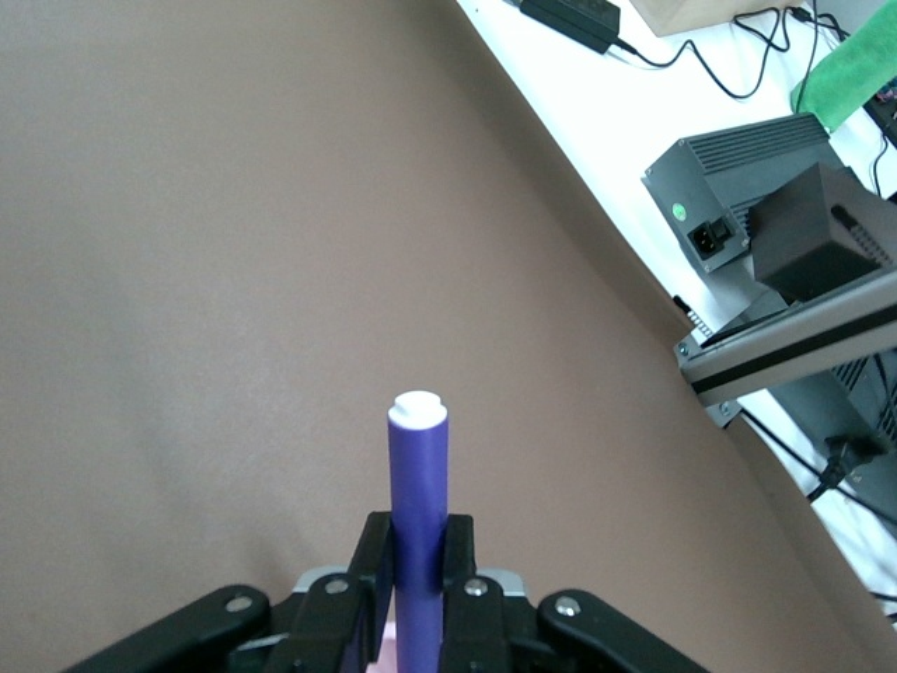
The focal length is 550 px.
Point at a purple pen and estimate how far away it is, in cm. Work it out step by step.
Location: (418, 417)
Edges: (394, 532), (443, 532)
Size in pixels = 443 - 394 = 49 px
Physical size ≈ 1.3 cm
Distance = focal length * physical size / size in pixels = 550 * 1.3 / 49 = 14.6 cm
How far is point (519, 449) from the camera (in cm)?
36.7
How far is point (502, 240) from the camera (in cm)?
42.8
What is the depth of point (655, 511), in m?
0.389
